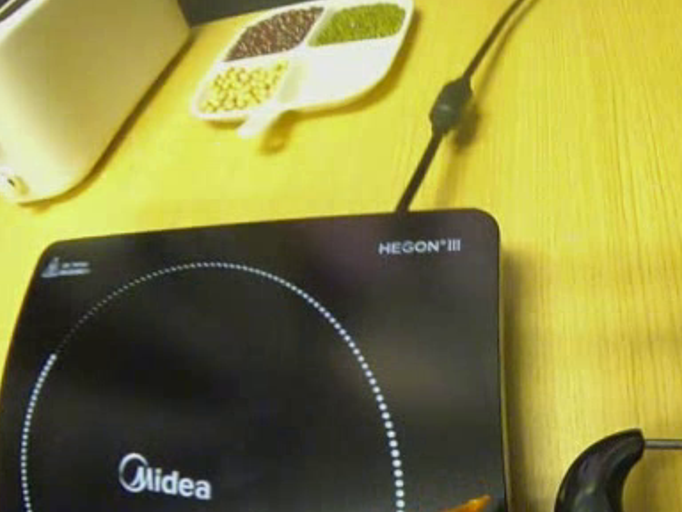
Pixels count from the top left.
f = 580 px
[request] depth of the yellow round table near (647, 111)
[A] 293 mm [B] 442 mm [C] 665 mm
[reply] A
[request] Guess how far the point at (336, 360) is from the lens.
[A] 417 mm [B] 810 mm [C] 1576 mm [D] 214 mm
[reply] D
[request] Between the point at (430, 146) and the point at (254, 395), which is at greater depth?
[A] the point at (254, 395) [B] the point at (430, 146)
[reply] B
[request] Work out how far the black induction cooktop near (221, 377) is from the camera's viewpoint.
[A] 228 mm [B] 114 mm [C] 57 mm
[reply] A
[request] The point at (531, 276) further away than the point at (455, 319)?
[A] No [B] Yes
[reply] B
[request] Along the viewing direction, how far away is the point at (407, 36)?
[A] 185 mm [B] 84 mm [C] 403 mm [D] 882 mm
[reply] C
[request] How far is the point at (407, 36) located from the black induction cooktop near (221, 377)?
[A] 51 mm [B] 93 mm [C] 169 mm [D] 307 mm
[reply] D
